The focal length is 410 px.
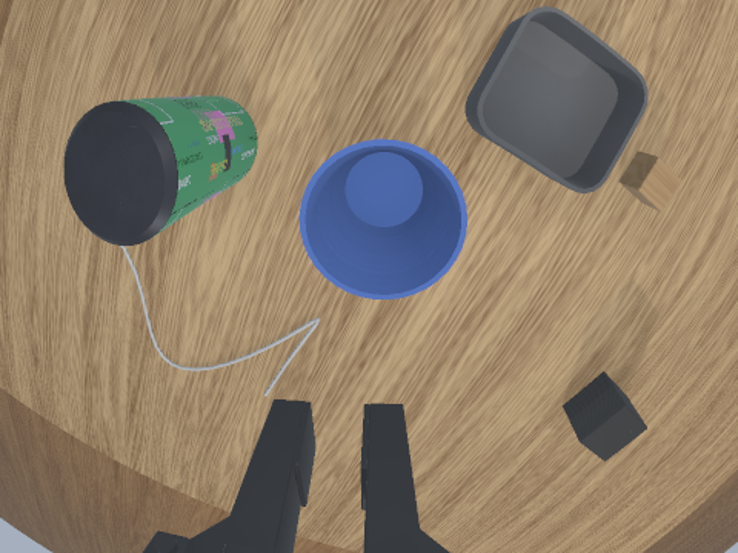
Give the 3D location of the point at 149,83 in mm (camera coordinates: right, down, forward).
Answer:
(-157, -138, 242)

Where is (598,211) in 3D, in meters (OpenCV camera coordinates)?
(0.170, -0.048, 0.268)

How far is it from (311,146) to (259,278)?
10.7 cm

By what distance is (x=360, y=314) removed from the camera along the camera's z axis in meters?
0.310

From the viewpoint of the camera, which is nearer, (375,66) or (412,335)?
(375,66)

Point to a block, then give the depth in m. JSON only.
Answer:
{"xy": [649, 180], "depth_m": 0.228}

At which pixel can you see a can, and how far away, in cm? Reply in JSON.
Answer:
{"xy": [154, 162], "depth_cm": 14.6}

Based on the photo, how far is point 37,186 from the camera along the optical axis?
274 millimetres

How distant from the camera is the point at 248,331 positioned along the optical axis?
0.321 meters

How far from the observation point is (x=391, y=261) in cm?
23.8

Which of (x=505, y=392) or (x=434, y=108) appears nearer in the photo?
(x=434, y=108)

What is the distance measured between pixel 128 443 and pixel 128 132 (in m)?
0.406

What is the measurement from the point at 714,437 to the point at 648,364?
22.9 cm

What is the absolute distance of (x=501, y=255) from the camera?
28.6 centimetres

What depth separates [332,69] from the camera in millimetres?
238

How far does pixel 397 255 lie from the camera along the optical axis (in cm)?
24.3

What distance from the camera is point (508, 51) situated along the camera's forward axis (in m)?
0.196

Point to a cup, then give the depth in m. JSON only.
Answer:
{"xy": [383, 218], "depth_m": 0.275}

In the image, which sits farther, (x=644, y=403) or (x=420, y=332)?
(x=644, y=403)

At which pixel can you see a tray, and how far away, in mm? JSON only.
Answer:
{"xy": [558, 99], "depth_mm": 235}

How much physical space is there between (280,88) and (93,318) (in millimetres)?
273
